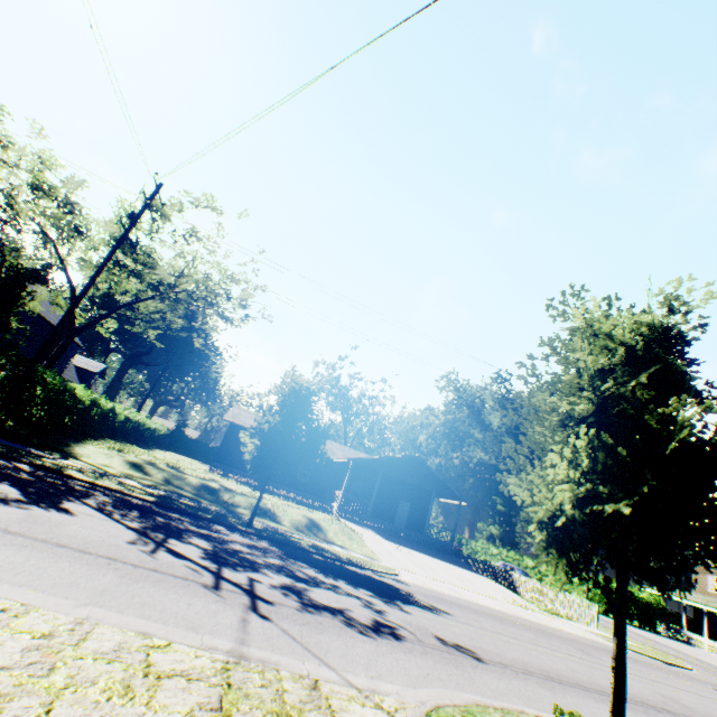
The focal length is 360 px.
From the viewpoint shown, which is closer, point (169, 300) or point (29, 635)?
point (29, 635)

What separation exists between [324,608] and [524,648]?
6.53 meters

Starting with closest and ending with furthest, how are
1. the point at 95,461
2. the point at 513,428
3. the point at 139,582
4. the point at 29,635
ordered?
the point at 29,635
the point at 139,582
the point at 95,461
the point at 513,428

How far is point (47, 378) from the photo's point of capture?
16750 mm

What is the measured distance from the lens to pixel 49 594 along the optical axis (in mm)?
4152

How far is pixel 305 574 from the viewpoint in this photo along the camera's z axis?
374 inches

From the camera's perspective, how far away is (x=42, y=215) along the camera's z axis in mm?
20234

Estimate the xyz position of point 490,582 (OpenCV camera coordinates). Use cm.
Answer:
(835, 1417, 2273)

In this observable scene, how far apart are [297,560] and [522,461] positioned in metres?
7.80

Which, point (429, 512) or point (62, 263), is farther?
point (429, 512)

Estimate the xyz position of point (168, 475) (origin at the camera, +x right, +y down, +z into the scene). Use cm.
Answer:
(-991, 611, 1870)

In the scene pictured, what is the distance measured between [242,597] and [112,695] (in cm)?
358

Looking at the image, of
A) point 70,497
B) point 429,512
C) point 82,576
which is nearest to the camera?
point 82,576

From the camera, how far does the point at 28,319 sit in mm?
28812

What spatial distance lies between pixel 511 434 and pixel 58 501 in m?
75.6

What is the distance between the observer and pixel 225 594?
19.9 ft

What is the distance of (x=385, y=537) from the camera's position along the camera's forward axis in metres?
25.3

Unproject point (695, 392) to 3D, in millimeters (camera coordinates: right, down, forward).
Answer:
(5176, 525, 5512)

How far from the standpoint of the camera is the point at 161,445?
45906mm

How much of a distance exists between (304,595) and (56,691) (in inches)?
218

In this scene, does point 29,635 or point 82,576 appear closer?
point 29,635

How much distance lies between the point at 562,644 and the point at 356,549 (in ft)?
31.4

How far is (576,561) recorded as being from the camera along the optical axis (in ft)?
19.6
